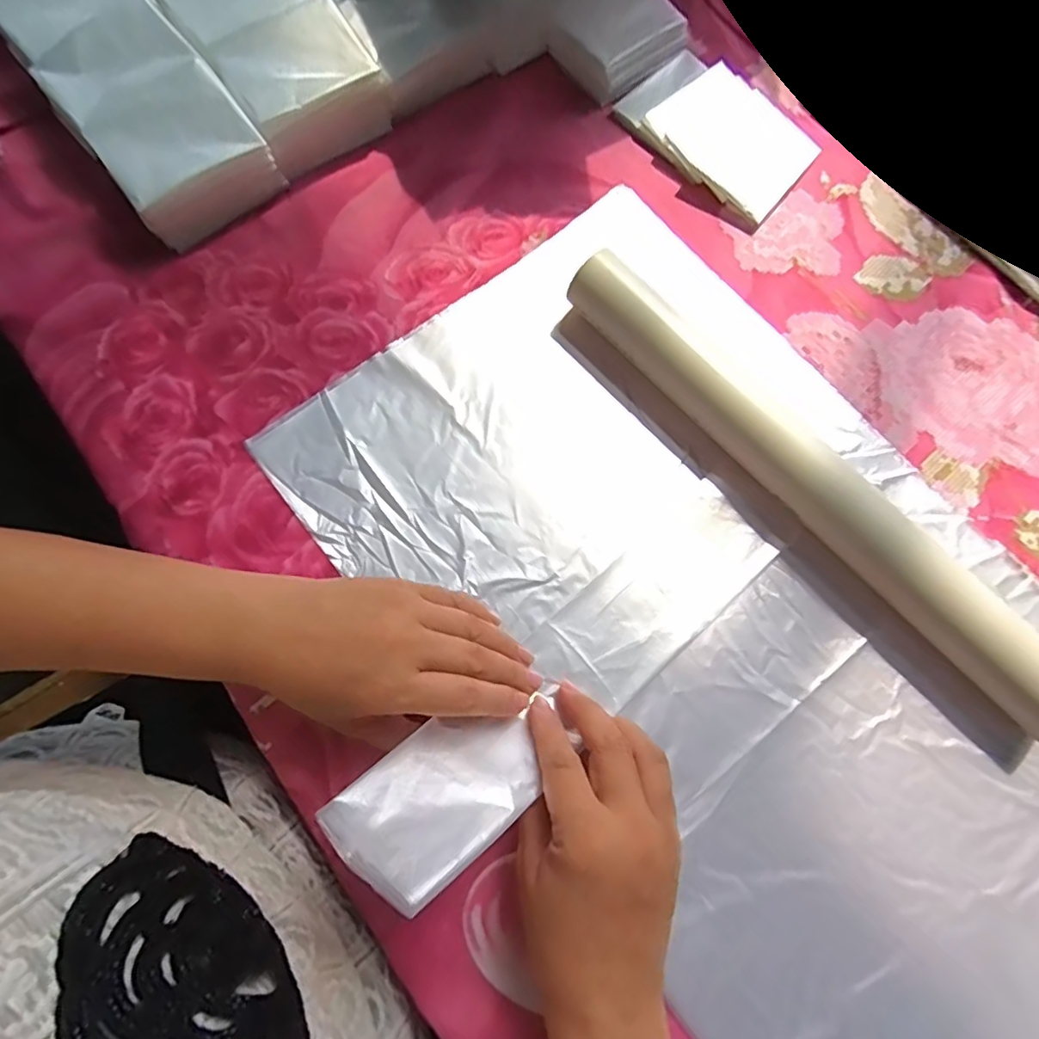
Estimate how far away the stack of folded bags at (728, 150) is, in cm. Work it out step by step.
Opposite edges: (649, 76), (789, 191)
Real span ≈ 12.9 cm
Span in pixels = √((789 − 649)² + (191 − 76)²) = 181 px
Focal length ≈ 560 px
Distance from the camera = focal length × real span / span in pixels = 560 × 12.9 / 181 = 39.9 cm
